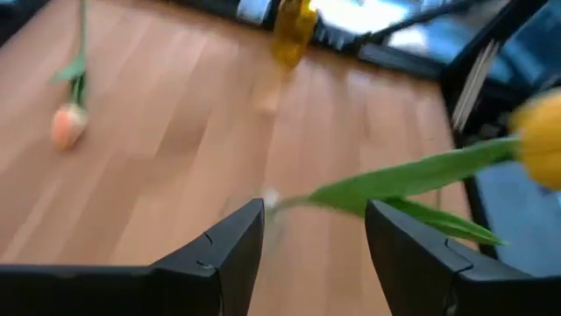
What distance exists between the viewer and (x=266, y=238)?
1.116 feet

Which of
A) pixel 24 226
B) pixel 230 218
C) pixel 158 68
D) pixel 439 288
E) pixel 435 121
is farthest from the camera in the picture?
pixel 435 121

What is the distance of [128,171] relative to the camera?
1.099 ft

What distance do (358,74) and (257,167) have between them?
28.5 cm

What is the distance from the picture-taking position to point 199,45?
0.46m

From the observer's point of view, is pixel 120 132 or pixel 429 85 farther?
pixel 429 85

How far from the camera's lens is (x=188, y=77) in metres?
0.42

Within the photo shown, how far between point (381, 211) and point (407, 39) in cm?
60.5

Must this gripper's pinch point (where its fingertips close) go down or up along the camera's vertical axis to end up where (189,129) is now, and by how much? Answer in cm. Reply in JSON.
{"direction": "up", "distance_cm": 6.1}

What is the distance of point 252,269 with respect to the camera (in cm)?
8.6

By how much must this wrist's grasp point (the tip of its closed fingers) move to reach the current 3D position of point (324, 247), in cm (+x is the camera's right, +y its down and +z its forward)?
(4.2, 8.9, 24.1)

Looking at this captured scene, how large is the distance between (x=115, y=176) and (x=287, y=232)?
0.21m

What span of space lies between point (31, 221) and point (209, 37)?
1.168ft

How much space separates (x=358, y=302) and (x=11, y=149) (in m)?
0.43

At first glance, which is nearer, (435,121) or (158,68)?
(158,68)

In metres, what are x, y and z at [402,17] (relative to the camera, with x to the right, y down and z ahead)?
(0.205, -0.245, 0.482)

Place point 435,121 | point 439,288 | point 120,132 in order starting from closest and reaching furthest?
point 439,288, point 120,132, point 435,121

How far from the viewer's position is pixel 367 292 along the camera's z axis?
1.104ft

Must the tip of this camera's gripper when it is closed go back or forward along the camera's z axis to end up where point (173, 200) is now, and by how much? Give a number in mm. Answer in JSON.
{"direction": "forward", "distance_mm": 222}

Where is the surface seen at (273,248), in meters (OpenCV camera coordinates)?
(-0.012, 0.104, 0.335)

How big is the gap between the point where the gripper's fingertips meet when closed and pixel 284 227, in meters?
0.25

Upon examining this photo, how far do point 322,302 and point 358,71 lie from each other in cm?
40.2

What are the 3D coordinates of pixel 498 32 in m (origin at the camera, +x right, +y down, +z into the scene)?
(0.354, -0.210, 0.461)

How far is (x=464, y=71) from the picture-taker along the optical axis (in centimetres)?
53.3

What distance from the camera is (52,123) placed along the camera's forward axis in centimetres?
34.0

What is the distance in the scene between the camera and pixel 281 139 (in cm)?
41.3
